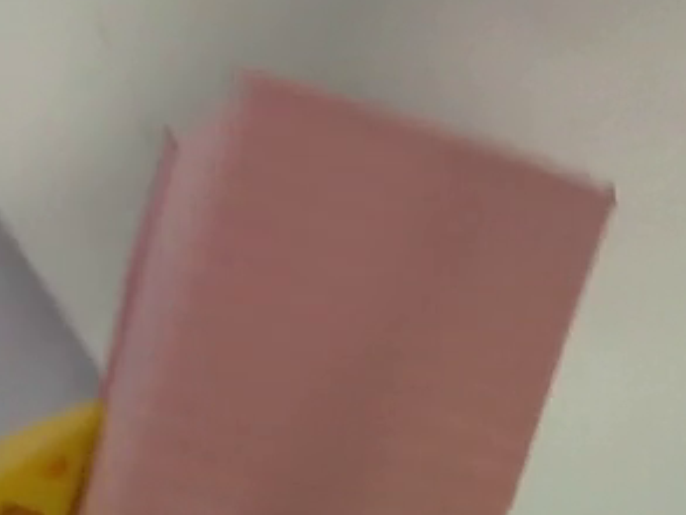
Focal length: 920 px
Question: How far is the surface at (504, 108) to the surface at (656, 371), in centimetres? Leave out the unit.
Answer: 8.3

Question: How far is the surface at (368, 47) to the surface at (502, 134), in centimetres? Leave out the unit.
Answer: 4.7

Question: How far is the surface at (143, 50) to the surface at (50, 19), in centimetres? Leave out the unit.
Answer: 8.0

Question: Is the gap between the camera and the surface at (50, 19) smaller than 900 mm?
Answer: Yes

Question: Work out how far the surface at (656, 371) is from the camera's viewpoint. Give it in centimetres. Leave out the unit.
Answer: 25.9

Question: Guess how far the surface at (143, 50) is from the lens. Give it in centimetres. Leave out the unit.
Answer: 36.5

